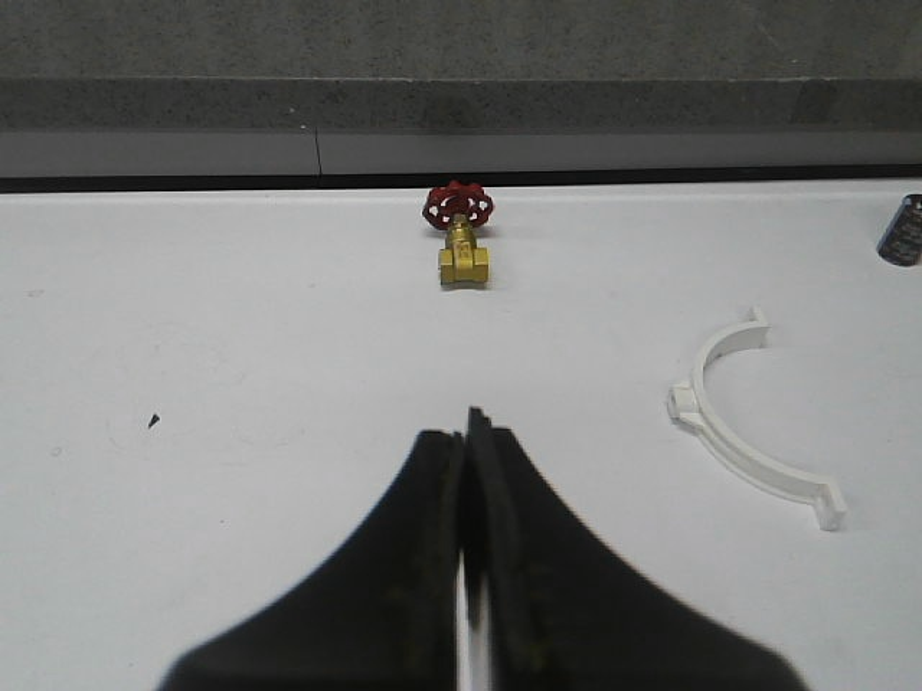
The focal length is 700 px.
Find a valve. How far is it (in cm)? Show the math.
Location: (455, 208)
Opposite edges: (458, 182), (458, 281)
Apparent size = 281 - 182 = 99 px
True size ~ 7.3 cm
Distance from the camera = focal length * true size / apparent size = 700 * 7.3 / 99 = 51.6 cm
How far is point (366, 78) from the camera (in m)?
0.509
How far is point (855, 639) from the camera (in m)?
0.329
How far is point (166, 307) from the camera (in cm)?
47.5
